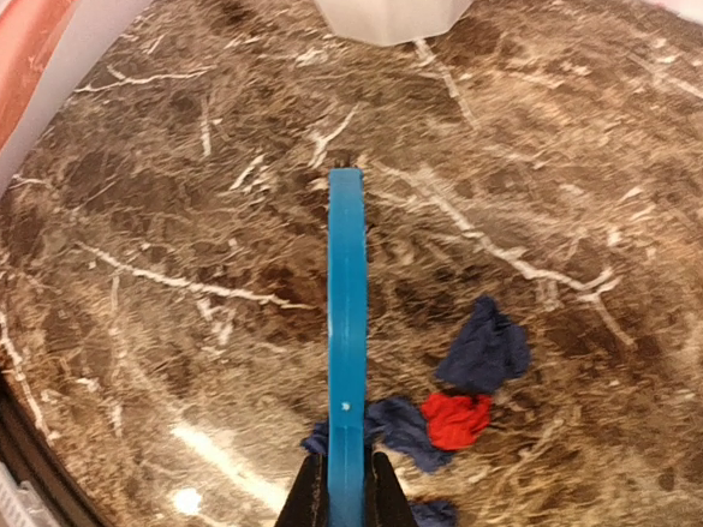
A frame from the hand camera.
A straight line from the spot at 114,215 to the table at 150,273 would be nine centimetres long.
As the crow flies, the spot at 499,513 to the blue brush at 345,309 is twenty-one centimetres.
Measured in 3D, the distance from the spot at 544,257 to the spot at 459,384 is ten centimetres.
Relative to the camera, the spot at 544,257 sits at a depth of twenty-six centimetres.
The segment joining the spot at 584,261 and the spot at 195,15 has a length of fifty-six centimetres.
